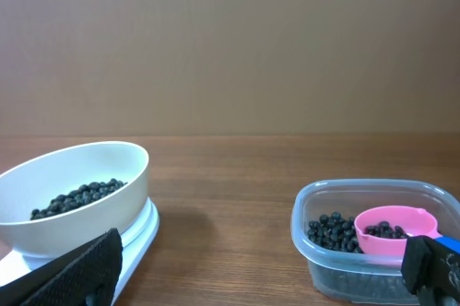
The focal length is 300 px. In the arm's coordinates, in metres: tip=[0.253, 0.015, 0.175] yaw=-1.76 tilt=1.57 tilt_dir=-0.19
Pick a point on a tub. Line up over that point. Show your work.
Tub: pixel (380, 274)
Spot straight below the gripper: below the image
Gap right in the image ≈ 0.080 m
Gap up in the image ≈ 0.094 m
Image right, in the arm's axes = (cos(yaw), sin(yaw)) = (cos(-1.76), sin(-1.76)) = (-0.188, -0.982)
Image up, in the arm's axes = (-sin(yaw), cos(yaw)) = (0.982, -0.188)
Move = gap right × image right + gap up × image up = 0.080 × (-0.188, -0.982) + 0.094 × (0.982, -0.188) = (0.077, -0.096) m
Goal = tip + move = (0.253, 0.015) + (0.077, -0.096) = (0.330, -0.081) m
Length of the move = √(0.077² + (-0.096)²) = 0.123 m
Lined up before moving (within 0.02 m)? 0.123 ≥ 0.02, so no
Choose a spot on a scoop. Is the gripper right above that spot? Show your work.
Scoop: pixel (395, 230)
Spot straight below the gripper: below the image
Gap right in the image ≈ 0.123 m
Gap up in the image ≈ 0.168 m
Image right, in the arm's axes = (cos(yaw), sin(yaw)) = (cos(-1.76), sin(-1.76)) = (-0.188, -0.982)
Image up, in the arm's axes = (-sin(yaw), cos(yaw)) = (0.982, -0.188)
Move = gap right × image right + gap up × image up = 0.123 × (-0.188, -0.982) + 0.168 × (0.982, -0.188) = (0.142, -0.152) m
Goal = tip + move = (0.253, 0.015) + (0.142, -0.152) = (0.395, -0.137) m
Length of the move = √(0.142² + (-0.152)²) = 0.208 m
Lined up (within 0.02 m)? 0.208 ≥ 0.02, so no
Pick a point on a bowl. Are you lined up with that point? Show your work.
Bowl: pixel (76, 228)
Spot straight below the gripper: below the image
Gap right in the image ≈ -0.180 m
Gap up in the image ≈ 0.140 m
Image right, in the arm's axes = (cos(yaw), sin(yaw)) = (cos(-1.76), sin(-1.76)) = (-0.188, -0.982)
Image up, in the arm's axes = (-sin(yaw), cos(yaw)) = (0.982, -0.188)
Move = gap right × image right + gap up × image up = -0.180 × (-0.188, -0.982) + 0.140 × (0.982, -0.188) = (0.171, 0.150) m
Goal = tip + move = (0.253, 0.015) + (0.171, 0.150) = (0.424, 0.165) m
Length of the move = √(0.171² + 0.150²) = 0.227 m
Lined up (within 0.02 m)? 0.227 ≥ 0.02, so no
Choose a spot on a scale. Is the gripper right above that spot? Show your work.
Scale: pixel (137, 237)
Spot straight below the gripper: below the image
Gap right in the image ≈ -0.158 m
Gap up in the image ≈ 0.189 m
Image right, in the arm's axes = (cos(yaw), sin(yaw)) = (cos(-1.76), sin(-1.76)) = (-0.188, -0.982)
Image up, in the arm's axes = (-sin(yaw), cos(yaw)) = (0.982, -0.188)
Move = gap right × image right + gap up × image up = -0.158 × (-0.188, -0.982) + 0.189 × (0.982, -0.188) = (0.215, 0.120) m
Goal = tip + move = (0.253, 0.015) + (0.215, 0.120) = (0.468, 0.135) m
Length of the move = √(0.215² + 0.120²) = 0.246 m
Lined up (within 0.02 m)? 0.246 ≥ 0.02, so no
